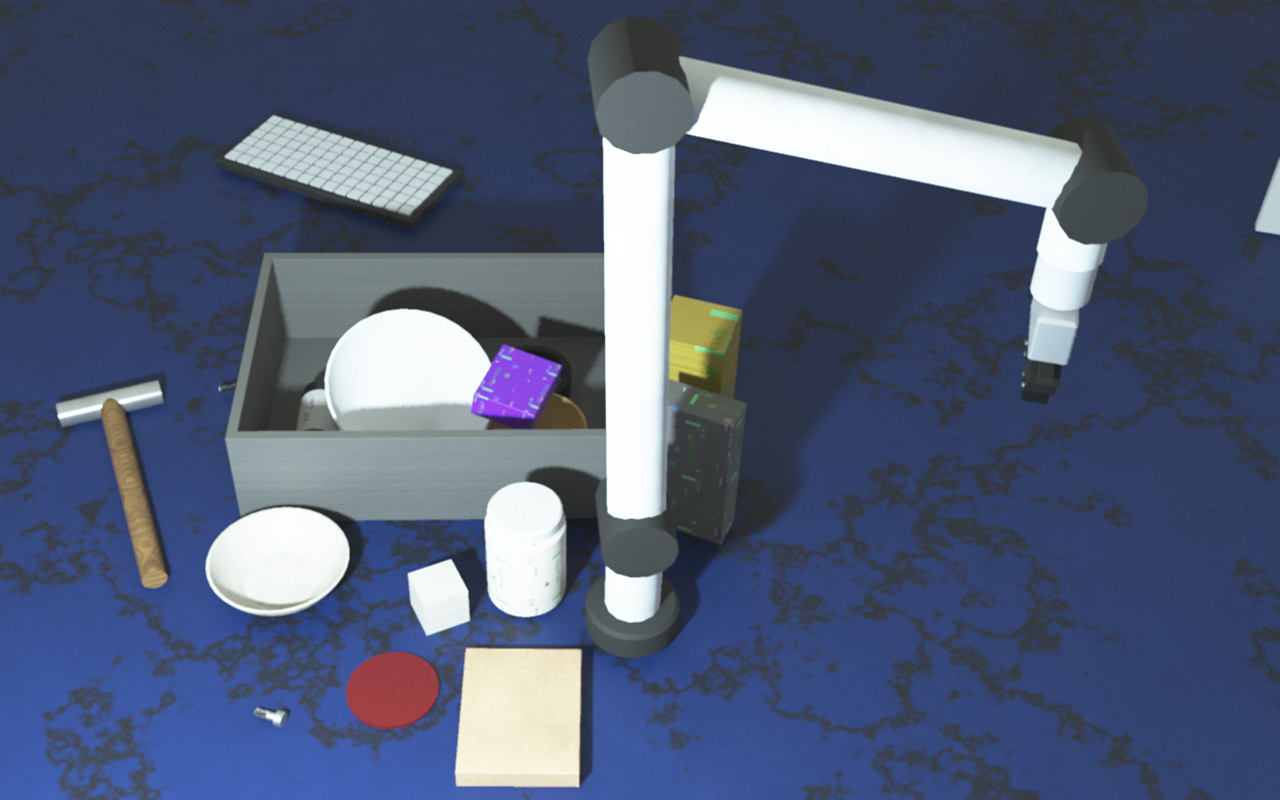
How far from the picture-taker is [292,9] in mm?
2430

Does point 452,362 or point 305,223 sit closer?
point 452,362

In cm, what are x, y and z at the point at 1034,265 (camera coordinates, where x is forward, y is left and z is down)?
(202.0, -50.2, -17.1)

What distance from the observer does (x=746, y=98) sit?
114.9 cm

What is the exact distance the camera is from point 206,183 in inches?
82.30

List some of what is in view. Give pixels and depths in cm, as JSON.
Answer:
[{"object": "block", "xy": [439, 597], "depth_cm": 152.9}, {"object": "hammer", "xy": [125, 465], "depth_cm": 167.2}]

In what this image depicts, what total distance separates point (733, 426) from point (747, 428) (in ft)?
0.805

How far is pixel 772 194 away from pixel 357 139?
1.857ft

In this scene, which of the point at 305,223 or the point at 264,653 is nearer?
the point at 264,653

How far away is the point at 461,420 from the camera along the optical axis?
1716 millimetres

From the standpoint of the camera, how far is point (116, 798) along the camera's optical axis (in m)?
1.406

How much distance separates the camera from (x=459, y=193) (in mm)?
2093

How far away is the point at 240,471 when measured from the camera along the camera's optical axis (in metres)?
1.604

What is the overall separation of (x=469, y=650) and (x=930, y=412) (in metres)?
0.619

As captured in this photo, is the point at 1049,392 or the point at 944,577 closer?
the point at 1049,392

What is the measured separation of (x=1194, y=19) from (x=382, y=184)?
4.336ft

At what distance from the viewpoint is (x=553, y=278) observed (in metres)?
1.822

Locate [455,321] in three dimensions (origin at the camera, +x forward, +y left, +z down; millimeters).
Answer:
(1859, 216, -92)
